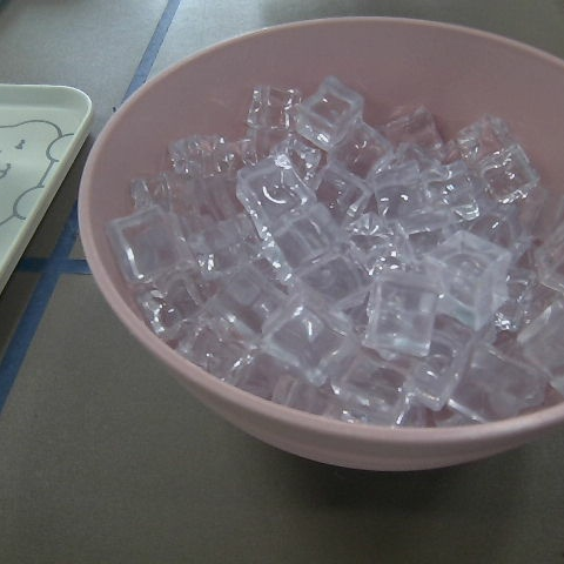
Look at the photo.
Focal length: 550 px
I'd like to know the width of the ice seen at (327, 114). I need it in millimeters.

31

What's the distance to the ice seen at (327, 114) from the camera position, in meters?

0.250

